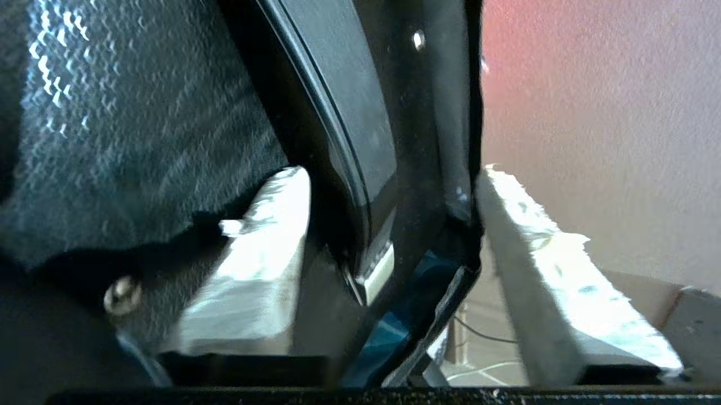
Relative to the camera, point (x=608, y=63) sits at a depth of 312 mm.
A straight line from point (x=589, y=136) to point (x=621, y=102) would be 43 mm long.
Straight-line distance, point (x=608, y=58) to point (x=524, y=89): 77 mm.
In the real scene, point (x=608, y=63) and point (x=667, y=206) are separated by 153 mm, point to point.
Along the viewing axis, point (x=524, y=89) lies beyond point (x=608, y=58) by 61 mm.
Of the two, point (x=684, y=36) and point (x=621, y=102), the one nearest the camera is point (x=684, y=36).
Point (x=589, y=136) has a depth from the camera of 356 mm.
